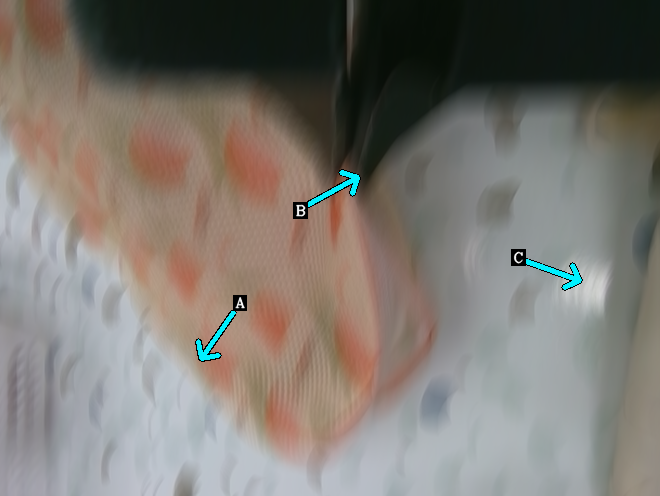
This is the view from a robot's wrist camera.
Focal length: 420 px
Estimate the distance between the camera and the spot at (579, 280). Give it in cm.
17.5 cm

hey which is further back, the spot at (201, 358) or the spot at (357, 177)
The spot at (201, 358)

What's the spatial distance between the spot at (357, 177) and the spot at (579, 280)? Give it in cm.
11.1 cm

